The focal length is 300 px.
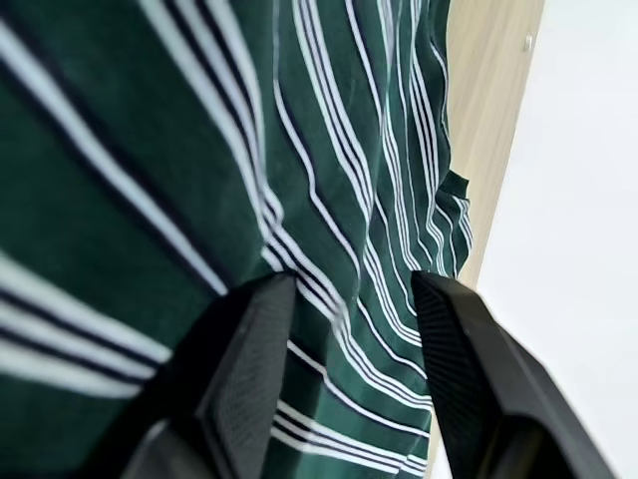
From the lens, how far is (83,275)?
2.39 inches

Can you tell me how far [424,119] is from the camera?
0.21 meters

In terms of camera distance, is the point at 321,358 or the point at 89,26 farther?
the point at 321,358

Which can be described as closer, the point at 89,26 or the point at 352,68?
the point at 89,26

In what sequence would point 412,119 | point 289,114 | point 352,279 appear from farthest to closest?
point 412,119
point 352,279
point 289,114

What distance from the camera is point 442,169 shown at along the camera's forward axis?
0.782 ft

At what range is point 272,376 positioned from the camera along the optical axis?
8.4 cm

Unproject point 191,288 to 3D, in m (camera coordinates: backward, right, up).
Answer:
(-0.074, -0.033, -0.008)

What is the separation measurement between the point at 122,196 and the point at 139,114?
0.055 feet

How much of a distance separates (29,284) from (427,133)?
0.22 metres

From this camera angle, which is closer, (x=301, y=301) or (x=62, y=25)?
(x=62, y=25)

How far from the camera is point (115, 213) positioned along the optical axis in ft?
0.21

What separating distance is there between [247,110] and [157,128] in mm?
22

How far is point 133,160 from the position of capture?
6.2 cm

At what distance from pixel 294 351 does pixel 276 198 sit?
5.5cm

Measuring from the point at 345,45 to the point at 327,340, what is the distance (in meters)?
0.11

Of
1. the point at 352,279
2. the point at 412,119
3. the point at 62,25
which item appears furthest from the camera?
the point at 412,119

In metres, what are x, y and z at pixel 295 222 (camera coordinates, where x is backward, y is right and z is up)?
(-0.102, -0.010, 0.011)

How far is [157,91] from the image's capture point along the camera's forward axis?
0.201ft

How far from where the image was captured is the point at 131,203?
65 mm

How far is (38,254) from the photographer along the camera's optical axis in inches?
2.14

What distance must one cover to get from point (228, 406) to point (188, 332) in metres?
0.02

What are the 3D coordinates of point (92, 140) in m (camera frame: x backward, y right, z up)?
(-0.057, -0.044, 0.021)
